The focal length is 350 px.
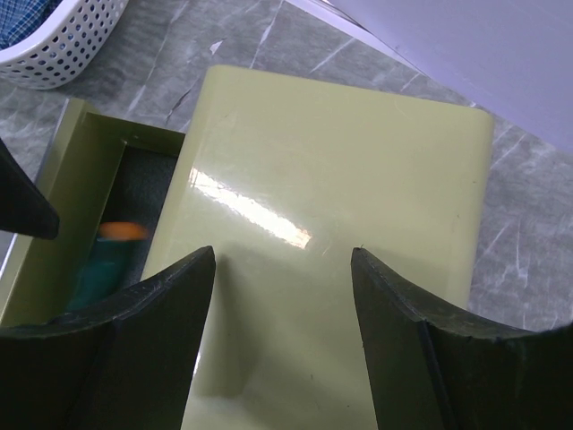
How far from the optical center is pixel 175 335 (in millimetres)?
102

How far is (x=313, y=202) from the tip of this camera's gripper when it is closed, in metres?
0.029

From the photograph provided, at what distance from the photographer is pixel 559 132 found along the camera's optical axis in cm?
37.5

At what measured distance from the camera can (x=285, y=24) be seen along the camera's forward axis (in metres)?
0.387

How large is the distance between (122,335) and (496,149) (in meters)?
0.402

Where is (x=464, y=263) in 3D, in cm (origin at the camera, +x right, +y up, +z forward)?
(7.3, -2.2, 14.9)

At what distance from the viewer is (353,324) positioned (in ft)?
0.479

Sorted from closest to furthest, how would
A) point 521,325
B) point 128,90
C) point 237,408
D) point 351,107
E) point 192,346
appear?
point 192,346
point 237,408
point 351,107
point 521,325
point 128,90

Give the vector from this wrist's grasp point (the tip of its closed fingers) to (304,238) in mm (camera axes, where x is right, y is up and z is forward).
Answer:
(10, 7, 5)

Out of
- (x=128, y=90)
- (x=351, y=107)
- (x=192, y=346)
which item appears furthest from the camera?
(x=128, y=90)

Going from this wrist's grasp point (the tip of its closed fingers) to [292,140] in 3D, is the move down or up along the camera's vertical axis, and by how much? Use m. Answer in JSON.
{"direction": "up", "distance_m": 0.053}

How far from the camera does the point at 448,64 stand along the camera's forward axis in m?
0.384

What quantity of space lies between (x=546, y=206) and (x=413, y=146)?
29.2cm

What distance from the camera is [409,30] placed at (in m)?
0.386

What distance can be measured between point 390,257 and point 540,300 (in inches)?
11.44

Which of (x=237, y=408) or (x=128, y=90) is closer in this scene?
(x=237, y=408)

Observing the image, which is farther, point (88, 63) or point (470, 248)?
point (88, 63)

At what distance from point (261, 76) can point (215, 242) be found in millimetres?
84

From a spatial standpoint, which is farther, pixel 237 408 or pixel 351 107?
pixel 351 107

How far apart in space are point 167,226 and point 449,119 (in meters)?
0.139

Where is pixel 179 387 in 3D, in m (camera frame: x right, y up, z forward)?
(-0.035, -0.053, 0.106)

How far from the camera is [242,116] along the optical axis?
0.559 ft

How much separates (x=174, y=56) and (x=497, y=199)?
37.3cm

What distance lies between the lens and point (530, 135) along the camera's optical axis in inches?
14.73

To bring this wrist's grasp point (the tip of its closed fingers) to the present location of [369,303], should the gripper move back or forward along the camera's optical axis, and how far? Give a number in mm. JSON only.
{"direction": "back", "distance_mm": 36}

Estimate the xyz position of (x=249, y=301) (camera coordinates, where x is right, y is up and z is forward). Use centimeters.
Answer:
(-1.9, -3.8, 15.2)

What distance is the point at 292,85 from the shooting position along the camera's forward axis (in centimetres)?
17.1
